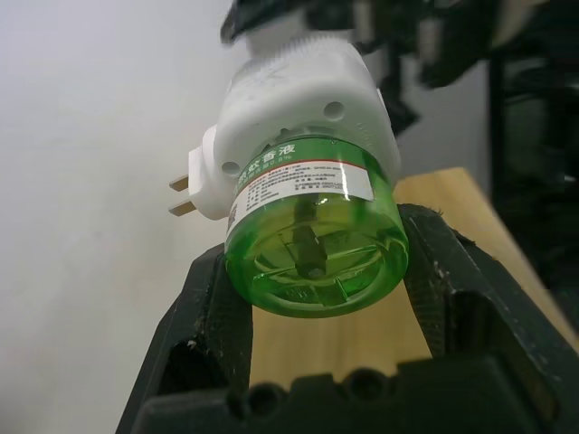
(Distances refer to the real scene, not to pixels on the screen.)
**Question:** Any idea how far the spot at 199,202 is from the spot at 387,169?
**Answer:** 5.7 cm.

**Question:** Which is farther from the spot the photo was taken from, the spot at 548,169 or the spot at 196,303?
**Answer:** The spot at 548,169.

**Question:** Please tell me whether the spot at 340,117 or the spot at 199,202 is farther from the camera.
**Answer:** The spot at 199,202.

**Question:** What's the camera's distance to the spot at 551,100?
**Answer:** 78.8 cm.

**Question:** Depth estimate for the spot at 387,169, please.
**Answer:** 10.1 cm.

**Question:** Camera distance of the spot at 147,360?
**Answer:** 6.5 cm.

